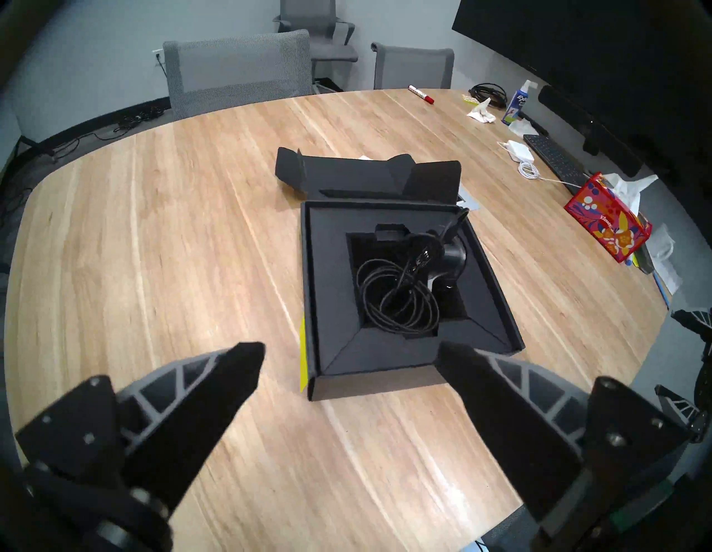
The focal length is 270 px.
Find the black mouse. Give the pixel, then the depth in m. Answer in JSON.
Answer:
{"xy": [452, 256], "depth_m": 0.281}

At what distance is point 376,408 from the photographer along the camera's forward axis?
1.169 feet

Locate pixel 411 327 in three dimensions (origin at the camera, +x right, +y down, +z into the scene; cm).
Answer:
(5.7, 5.2, 26.4)

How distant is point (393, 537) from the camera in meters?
0.272

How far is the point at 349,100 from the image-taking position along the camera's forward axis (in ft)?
2.777

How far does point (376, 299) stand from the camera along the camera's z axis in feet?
0.921

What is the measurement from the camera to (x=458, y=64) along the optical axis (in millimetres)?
1268

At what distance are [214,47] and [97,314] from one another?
2.542 ft

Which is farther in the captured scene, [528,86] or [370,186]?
[528,86]

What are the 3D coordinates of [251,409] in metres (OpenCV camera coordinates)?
(-0.130, 0.174, 0.329)

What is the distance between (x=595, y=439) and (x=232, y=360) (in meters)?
0.100

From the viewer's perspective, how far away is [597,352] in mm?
463

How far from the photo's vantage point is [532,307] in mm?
496

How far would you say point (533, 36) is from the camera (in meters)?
0.800

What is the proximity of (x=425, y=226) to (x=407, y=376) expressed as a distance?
0.189 metres

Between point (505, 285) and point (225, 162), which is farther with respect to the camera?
point (225, 162)

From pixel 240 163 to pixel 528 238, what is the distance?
68.7cm

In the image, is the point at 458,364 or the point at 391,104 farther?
the point at 391,104
